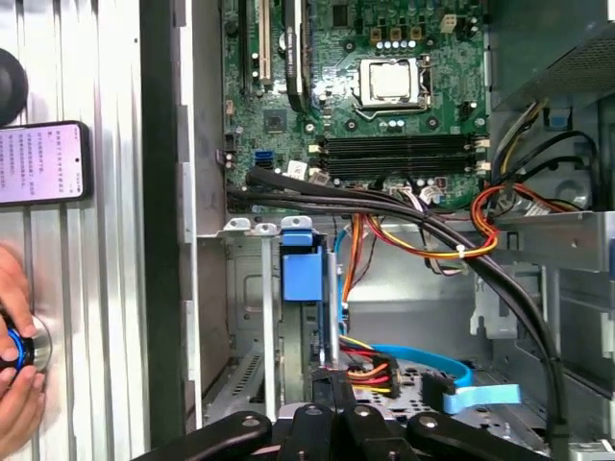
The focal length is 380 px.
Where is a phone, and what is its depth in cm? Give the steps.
Position in the image: (42, 163)
Edge pixels: (42, 123), (47, 202)
Size in the image = √((47 − 42)² + (202 − 123)²) = 79 px
Real size ≈ 7.9 cm
Distance from the camera = focal length × real size / size in the image = 380 × 7.9 / 79 = 38.0 cm
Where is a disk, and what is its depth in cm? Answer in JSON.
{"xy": [301, 273], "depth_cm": 21.6}
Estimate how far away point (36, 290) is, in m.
0.39
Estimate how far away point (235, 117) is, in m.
0.36
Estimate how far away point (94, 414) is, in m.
0.39
